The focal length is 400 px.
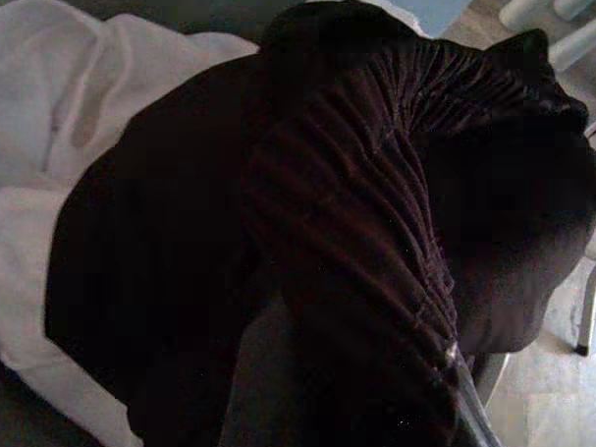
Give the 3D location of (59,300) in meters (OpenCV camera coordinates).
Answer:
(-0.077, 0.025, 0.131)

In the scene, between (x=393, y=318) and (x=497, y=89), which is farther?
(x=497, y=89)

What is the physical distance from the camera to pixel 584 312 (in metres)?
0.918

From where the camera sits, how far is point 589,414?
0.901m

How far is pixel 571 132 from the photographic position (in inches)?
4.60

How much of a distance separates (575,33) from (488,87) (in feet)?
4.254

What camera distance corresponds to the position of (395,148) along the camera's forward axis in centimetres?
6.4

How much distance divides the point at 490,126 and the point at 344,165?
7.0cm

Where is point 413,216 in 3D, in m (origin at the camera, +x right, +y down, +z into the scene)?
(0.018, -0.001, 0.061)

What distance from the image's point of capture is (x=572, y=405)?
35.19 inches

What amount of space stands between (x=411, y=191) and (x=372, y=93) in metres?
0.017

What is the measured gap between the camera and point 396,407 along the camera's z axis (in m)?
0.054

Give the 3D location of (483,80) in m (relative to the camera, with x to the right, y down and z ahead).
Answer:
(0.043, -0.033, 0.092)

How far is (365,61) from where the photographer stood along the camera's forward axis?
0.065m

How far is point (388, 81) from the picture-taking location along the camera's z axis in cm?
6.6

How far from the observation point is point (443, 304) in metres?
0.060

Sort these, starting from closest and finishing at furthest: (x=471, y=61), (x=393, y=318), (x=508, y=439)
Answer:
1. (x=393, y=318)
2. (x=471, y=61)
3. (x=508, y=439)

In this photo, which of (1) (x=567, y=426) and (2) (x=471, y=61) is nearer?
(2) (x=471, y=61)

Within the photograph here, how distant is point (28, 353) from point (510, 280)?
0.509ft

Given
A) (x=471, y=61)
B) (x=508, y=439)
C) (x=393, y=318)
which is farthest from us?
(x=508, y=439)

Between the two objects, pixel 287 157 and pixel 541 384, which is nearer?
pixel 287 157

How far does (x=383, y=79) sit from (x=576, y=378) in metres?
1.127
